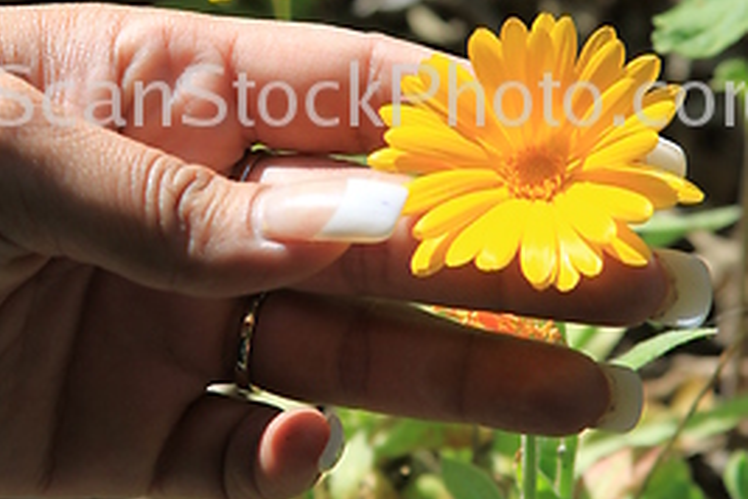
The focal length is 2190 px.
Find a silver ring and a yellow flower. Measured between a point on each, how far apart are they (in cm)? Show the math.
Silver ring: at (247, 343), depth ≈ 37.1 cm
Yellow flower: at (533, 152), depth ≈ 32.3 cm
Difference in the image plane ≈ 5.5 cm
Depth difference = 37.1 - 32.3 = 4.8 cm
Distance = √(difference in the image plane² + depth difference²) = √(5.5² + 4.8²) = 7.3 cm
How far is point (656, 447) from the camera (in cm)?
40.4
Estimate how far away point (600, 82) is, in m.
0.320
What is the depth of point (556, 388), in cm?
32.4
